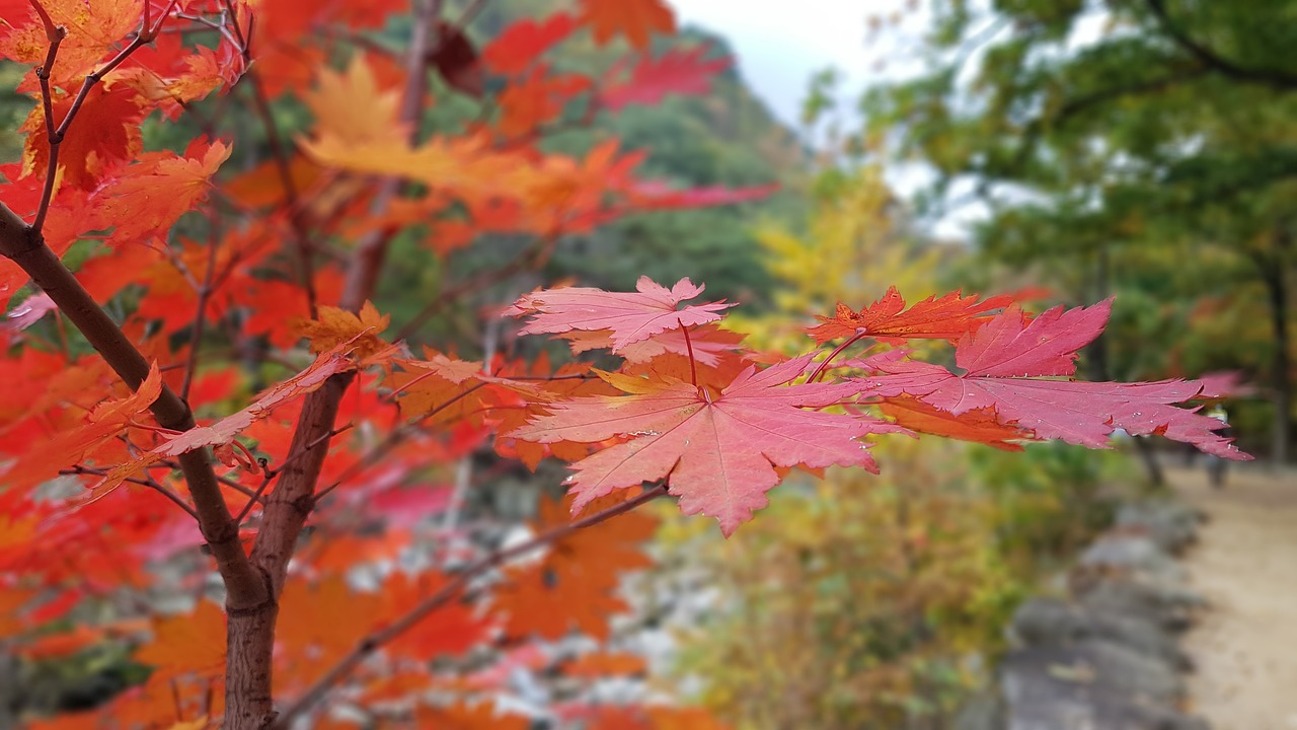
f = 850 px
Input: Quick check: how far is the red maple leaf seen at <1047, 397> from point <116, 262>? Tell me briefly.
Output: Around 11.2 in.
Input: Quick check: how far is the orange maple leaf seen at <235, 421> from point <1049, 369>? Tell me briefly.
Output: Around 7.3 in.
Input: Quick check: how far is point <174, 175> from point <1053, 386>? Tell me briefly.
Output: Around 8.3 in.
Input: How far back from the lens is the orange maple leaf seen at <235, 421>? Tell me briefly.
Output: It's about 7.4 in away.
Input: The red maple leaf seen at <1047, 397> vs point <116, 262>, which is nearer the lens? Tell me briefly.
Output: The red maple leaf seen at <1047, 397>.
